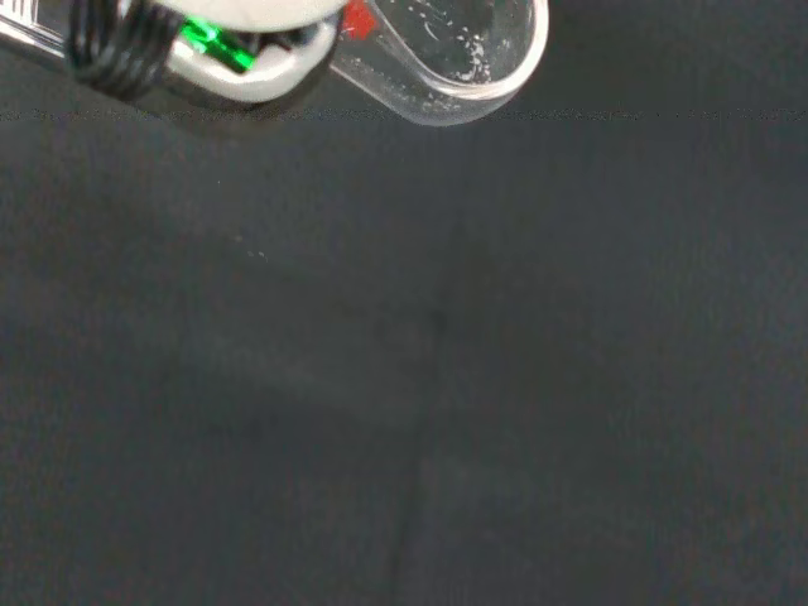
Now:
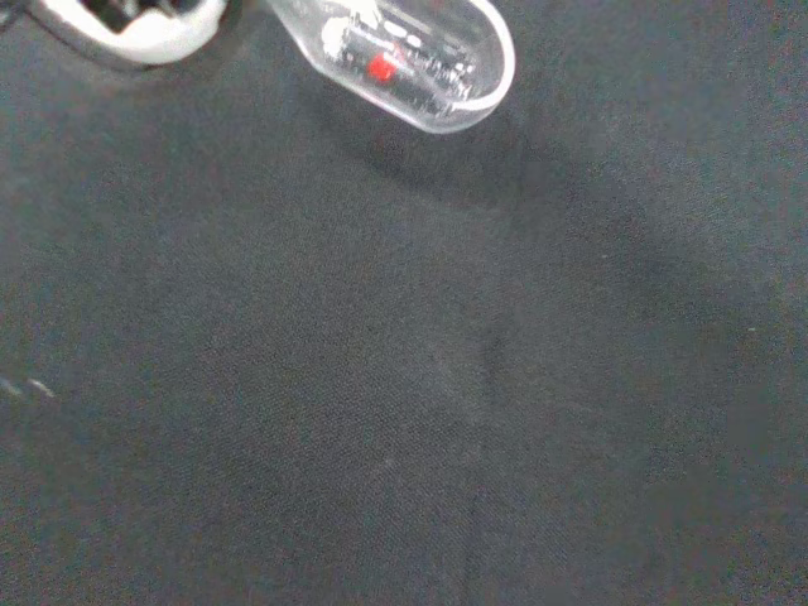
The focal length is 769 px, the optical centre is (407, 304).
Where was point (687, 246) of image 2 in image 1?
[540, 240]
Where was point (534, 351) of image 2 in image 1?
[472, 273]
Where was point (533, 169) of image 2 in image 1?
[475, 193]
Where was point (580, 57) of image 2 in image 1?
[498, 144]
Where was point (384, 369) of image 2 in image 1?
[408, 269]
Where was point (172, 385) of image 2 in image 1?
[320, 259]
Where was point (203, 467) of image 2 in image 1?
[334, 295]
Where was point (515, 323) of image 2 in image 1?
[465, 260]
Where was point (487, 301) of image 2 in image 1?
[453, 248]
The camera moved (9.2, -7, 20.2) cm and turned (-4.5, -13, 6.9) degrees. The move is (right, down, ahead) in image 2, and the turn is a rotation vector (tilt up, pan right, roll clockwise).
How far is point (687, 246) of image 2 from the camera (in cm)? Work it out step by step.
Match in image 1: (540, 240)
Lens distortion: small
Without the rotation = (540, 240) rotated by (4.5, 13, -6.9) degrees = (719, 144)
Parallax in y = 144 - 246 = -102 px
Pixels from centre = 144 - 304 = -160 px
Depth = (focal length * move down - pixels from centre * move ahead) / parallax = (769 * (-7) - (-160) * 20.2) / (-102) = (-5383 - (-3232)) / (-102) = -2151 / (-102) = 21.1 cm
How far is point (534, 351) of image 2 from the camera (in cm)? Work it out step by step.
Match in image 1: (472, 273)
Lens distortion: small
Without the rotation = (472, 273) rotated by (4.5, 13, -6.9) degrees = (647, 190)
Parallax in y = 190 - 351 = -161 px
Pixels from centre = 190 - 304 = -114 px
Depth = (focal length * move down - pixels from centre * move ahead) / parallax = (769 * (-7) - (-114) * 20.2) / (-161) = (-5383 - (-2302.8)) / (-161) = -3080.2 / (-161) = 19.1 cm
